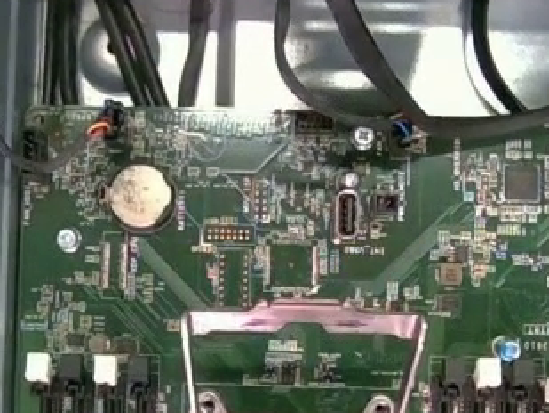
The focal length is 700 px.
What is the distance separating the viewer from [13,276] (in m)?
0.225

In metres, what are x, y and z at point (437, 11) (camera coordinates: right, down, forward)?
(0.057, -0.067, 0.254)

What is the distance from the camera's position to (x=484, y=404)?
21.6cm

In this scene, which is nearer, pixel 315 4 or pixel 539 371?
pixel 539 371

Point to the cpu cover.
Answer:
(302, 317)

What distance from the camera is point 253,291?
0.226 metres

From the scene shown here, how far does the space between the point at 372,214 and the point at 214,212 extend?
5.1cm

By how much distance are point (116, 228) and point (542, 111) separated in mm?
141

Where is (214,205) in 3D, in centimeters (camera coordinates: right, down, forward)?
(-2.0, 0.0, 23.0)

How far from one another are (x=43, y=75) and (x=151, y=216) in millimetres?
69

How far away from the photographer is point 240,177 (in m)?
0.232

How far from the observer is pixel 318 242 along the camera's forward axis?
0.750ft

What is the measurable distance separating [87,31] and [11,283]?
3.67 inches

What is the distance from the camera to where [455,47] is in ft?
0.826

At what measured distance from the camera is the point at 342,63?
251 mm

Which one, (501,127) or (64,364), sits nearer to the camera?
(64,364)

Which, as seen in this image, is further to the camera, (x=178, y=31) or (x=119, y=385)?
(x=178, y=31)

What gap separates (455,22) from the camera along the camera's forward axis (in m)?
0.253
